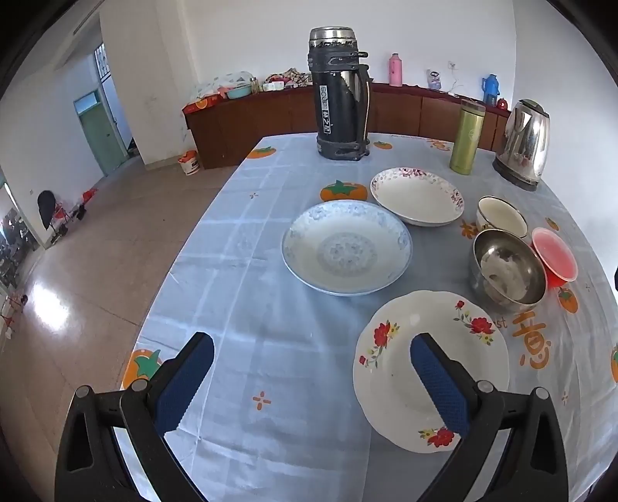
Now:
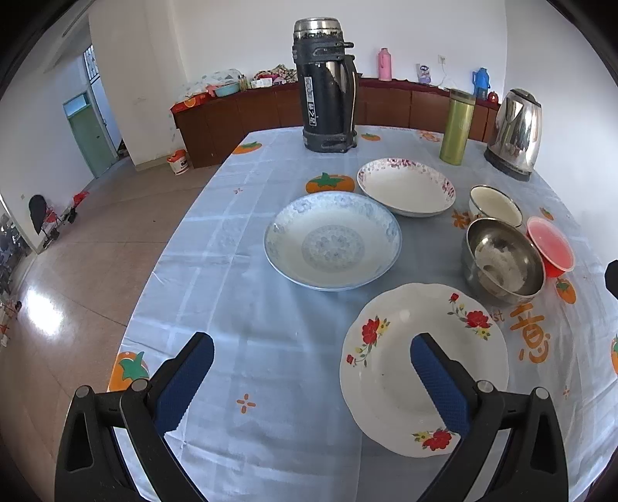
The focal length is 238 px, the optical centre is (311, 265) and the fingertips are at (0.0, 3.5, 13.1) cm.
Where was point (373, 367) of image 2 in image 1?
[384, 368]
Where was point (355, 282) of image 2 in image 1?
[368, 288]
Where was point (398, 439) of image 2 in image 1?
[405, 436]
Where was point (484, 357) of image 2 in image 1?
[487, 362]
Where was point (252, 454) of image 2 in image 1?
[265, 449]
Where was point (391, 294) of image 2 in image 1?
[401, 300]
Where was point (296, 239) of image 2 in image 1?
[311, 245]
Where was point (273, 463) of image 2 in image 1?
[285, 458]
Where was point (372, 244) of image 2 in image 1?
[384, 251]
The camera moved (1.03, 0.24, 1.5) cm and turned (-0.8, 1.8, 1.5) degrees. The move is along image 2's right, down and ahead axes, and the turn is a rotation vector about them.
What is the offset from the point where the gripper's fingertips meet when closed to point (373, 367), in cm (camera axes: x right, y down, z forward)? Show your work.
Match in image 1: (384, 368)
Lens distortion: too large to triangulate
Depth ≈ 21.5 cm
Right of the camera ≈ 6.2 cm
Down from the camera ≈ 10.1 cm
Offset = (right, down, depth) − fingertips = (6.2, 10.1, 21.5) − (0.0, 3.5, 13.1) = (6.2, 6.6, 8.4) cm
Between the fingers? no
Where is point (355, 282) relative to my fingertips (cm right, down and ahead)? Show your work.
Match in image 1: (368, 288)
Lens distortion: small
Without the rotation = (368, 288) rotated by (0.8, -1.8, -1.5) degrees = (361, 283)
Shift in x = 361 − 355 = 6 px, too small to triangulate
Depth ≈ 27.3 cm
Right of the camera = (x − centre x) × depth ÷ focal length = (355 − 311) × 27.3 ÷ 238 = 5.0 cm
Down from the camera = (y − centre y) × depth ÷ focal length = (282 − 265) × 27.3 ÷ 238 = 2.0 cm
Offset = (right, down, depth) − fingertips = (5.0, 2.0, 27.3) − (0.0, 3.5, 13.1) = (5.0, -1.5, 14.2) cm
Between the fingers? no
